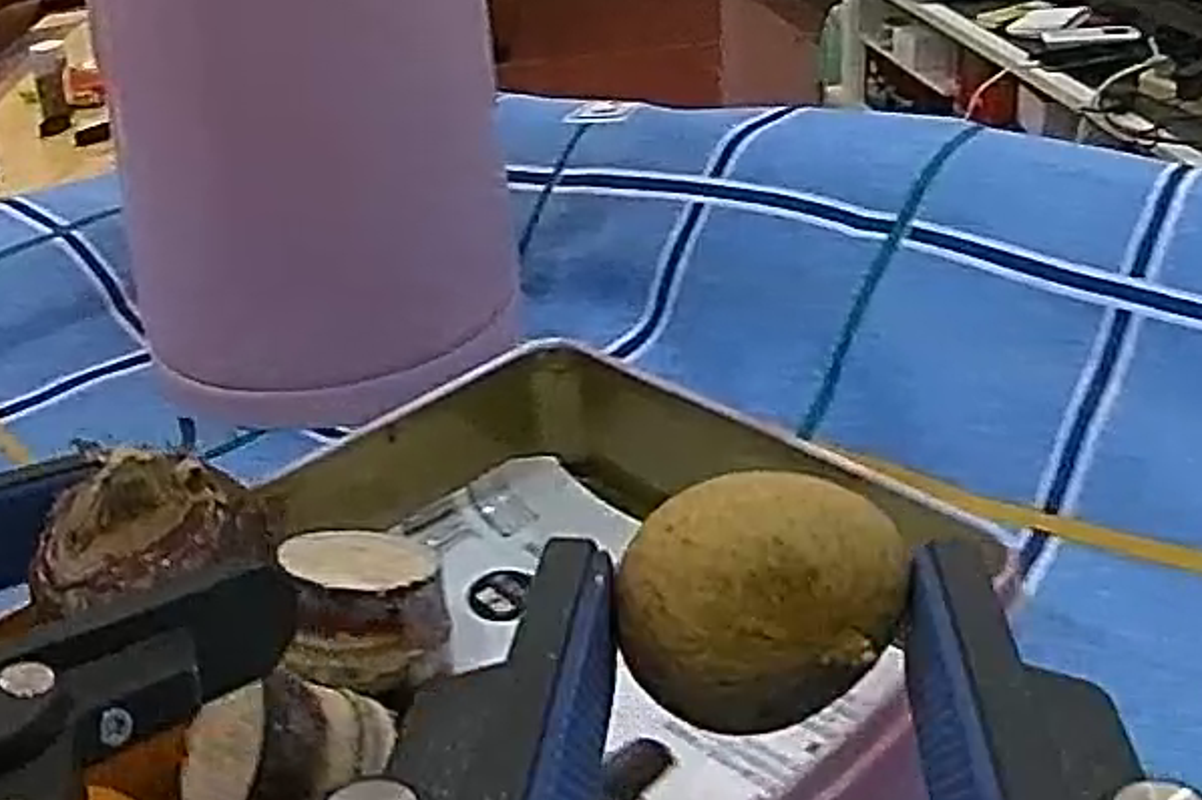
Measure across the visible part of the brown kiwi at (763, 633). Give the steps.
Real size ~ 2.6 cm
Edge pixels: (763, 471), (763, 734)
Size in pixels = 734 - 471 = 263 px
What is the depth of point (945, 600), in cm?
10.7
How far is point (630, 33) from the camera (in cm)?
365.3
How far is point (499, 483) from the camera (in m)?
0.321
